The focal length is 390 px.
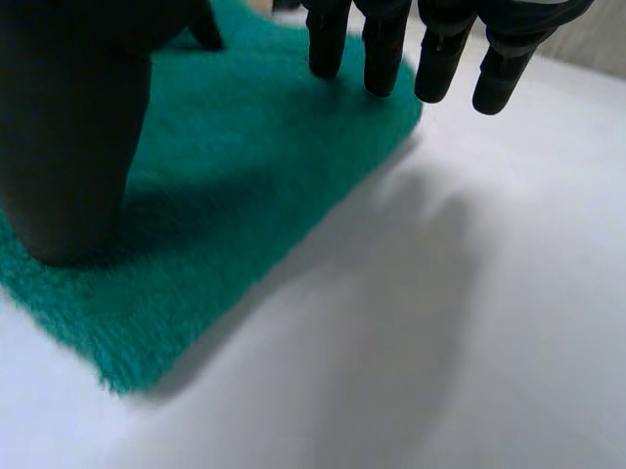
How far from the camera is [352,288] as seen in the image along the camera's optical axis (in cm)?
14.2

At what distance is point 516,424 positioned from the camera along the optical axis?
11.1 cm

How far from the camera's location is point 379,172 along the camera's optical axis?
8.21 inches

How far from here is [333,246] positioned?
0.516 feet

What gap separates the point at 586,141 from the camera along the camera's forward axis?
28.8 centimetres

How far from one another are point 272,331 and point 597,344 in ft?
0.38

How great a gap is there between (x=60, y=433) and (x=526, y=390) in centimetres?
13.4

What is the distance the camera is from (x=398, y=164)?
219 millimetres

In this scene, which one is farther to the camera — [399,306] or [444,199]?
[444,199]

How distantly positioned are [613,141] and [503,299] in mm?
239

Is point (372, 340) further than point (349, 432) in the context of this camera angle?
Yes

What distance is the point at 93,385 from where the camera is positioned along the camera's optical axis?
0.351ft

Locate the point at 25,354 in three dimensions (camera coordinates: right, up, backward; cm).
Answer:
(-8.3, -3.6, -11.2)

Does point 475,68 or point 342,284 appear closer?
point 342,284

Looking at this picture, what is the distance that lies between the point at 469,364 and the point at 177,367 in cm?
9.1

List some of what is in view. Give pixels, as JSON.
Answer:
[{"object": "towel", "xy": [245, 166]}]

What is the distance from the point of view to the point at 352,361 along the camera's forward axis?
121mm

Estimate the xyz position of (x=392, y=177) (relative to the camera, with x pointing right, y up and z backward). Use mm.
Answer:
(45, 29, -207)
